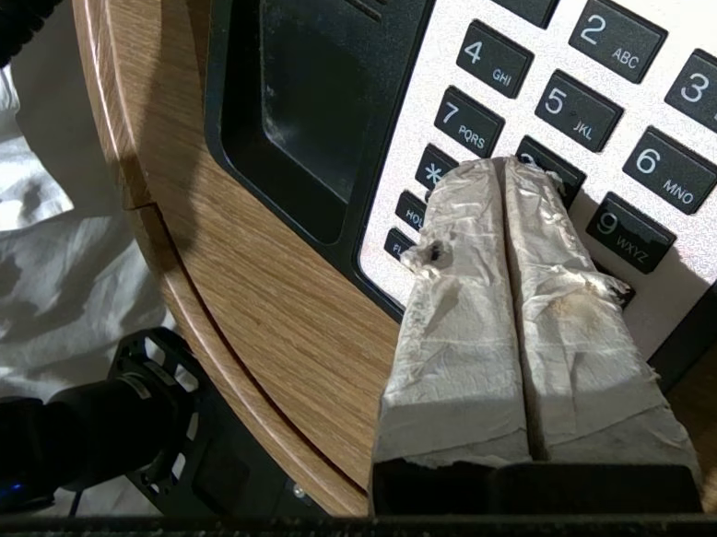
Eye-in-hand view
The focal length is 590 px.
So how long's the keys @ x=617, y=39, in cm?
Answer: 1.4 cm
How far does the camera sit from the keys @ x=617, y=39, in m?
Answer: 0.100 m
